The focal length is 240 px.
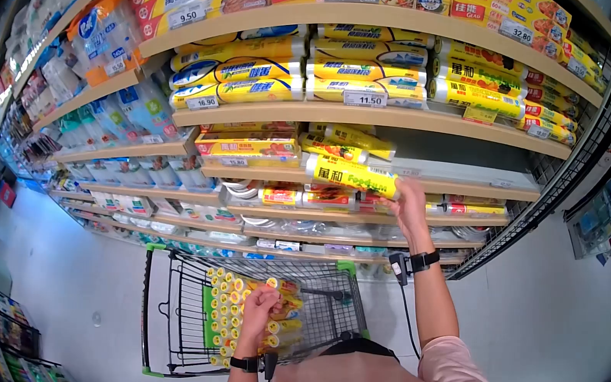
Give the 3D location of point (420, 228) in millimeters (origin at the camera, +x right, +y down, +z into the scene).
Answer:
(229, 75, 433)

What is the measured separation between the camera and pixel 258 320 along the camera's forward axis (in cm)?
44.6

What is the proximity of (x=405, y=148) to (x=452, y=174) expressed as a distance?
6.33 inches

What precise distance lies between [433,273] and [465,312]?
164.3cm

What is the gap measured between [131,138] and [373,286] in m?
1.596

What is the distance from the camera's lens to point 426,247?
426mm

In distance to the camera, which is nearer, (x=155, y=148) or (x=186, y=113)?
(x=186, y=113)

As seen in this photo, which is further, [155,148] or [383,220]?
[383,220]

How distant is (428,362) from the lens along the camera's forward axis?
10.89 inches

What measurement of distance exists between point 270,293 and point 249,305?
0.199 ft

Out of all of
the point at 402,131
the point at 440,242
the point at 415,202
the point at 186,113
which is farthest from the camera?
the point at 440,242

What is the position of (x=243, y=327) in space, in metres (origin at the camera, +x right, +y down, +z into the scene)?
(-0.135, 0.292, 0.438)

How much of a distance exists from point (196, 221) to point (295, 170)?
719 mm

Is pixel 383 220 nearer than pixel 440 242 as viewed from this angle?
Yes

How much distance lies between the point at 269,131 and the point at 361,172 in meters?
0.309

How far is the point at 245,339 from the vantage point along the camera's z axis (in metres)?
0.418

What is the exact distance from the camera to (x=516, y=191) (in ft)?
1.831

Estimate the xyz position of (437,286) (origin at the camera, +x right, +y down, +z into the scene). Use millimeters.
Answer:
(256, 185, 384)

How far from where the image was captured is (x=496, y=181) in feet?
1.860

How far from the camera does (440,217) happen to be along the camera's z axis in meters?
0.805

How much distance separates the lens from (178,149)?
0.688 metres

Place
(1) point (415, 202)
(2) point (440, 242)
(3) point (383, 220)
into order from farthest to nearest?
1. (2) point (440, 242)
2. (3) point (383, 220)
3. (1) point (415, 202)

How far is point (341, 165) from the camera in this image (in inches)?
19.20
